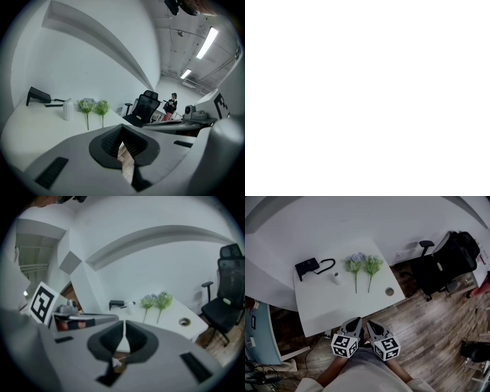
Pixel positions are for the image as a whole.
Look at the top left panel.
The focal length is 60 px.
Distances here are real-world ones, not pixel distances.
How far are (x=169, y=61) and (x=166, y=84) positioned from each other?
1905mm

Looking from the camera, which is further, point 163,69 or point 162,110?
point 163,69

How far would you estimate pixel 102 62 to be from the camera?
23.32 inches

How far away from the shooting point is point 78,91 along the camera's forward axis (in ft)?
1.68

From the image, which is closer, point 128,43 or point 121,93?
point 128,43

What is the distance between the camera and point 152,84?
7.501 feet

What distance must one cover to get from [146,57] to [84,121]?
4.775 ft

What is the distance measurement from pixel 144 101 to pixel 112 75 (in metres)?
0.96

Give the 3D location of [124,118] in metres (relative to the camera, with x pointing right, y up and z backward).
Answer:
(0.049, -0.436, -1.127)

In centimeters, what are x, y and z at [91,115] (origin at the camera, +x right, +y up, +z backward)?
(-22.4, -13.7, -39.1)

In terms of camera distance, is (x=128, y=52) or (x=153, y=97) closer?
(x=128, y=52)

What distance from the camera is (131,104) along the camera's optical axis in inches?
48.44

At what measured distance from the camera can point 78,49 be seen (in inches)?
14.10

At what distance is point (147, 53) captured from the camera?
102.8 centimetres

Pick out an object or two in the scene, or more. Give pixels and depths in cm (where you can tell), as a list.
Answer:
- person (171, 103)
- vase (68, 109)
- flowers (87, 104): 39.9 cm

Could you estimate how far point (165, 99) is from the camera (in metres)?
3.56

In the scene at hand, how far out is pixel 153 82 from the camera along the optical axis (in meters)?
2.43

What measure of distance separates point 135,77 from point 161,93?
3512mm
